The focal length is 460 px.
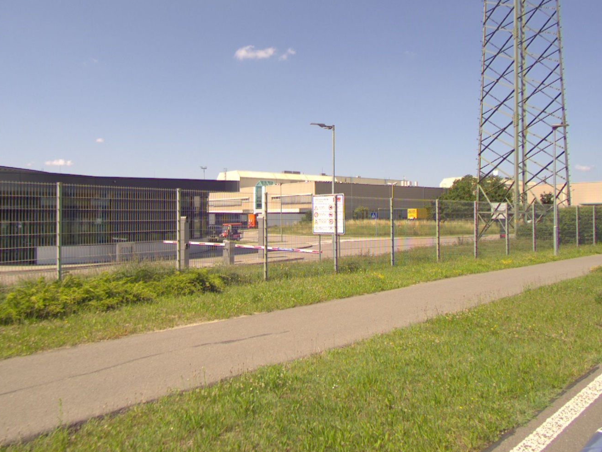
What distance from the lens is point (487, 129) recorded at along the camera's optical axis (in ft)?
107

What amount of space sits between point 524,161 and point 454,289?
90.9 ft

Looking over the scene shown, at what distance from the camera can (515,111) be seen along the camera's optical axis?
2976 cm

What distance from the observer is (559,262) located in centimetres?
1630

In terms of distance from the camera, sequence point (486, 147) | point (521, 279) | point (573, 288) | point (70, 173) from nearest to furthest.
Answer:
point (573, 288), point (521, 279), point (70, 173), point (486, 147)

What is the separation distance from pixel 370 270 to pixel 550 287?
433 cm

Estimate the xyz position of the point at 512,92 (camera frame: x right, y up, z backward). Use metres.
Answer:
(13.12, 8.08, -30.06)

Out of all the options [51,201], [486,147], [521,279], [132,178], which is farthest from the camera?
[486,147]

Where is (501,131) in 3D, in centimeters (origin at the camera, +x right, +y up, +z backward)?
(1274, 590, -3087)

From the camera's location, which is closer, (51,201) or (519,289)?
(51,201)

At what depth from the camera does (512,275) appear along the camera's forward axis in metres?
12.3

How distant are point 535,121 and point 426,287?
24066 mm

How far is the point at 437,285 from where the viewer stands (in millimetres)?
10358

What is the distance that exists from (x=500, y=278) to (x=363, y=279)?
11.6 ft

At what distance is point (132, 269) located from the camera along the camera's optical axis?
861 cm

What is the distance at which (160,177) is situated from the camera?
84.6 ft

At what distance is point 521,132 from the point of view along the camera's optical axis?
29691mm

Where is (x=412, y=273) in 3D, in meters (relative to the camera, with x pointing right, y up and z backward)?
(2.78, -1.16, -12.12)

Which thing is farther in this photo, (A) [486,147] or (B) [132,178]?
(A) [486,147]

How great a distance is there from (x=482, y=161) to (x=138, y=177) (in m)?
23.2

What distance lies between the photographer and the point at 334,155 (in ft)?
63.4

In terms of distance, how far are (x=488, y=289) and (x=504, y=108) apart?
24.9m

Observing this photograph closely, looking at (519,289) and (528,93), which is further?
(528,93)
